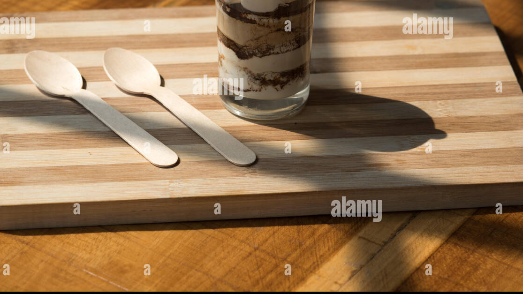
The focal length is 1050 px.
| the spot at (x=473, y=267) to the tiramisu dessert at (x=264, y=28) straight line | 17.1 centimeters |
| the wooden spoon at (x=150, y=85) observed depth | 64.6 centimeters |
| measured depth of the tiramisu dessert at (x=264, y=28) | 58.4 centimeters |
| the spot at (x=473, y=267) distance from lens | 55.4 centimeters |
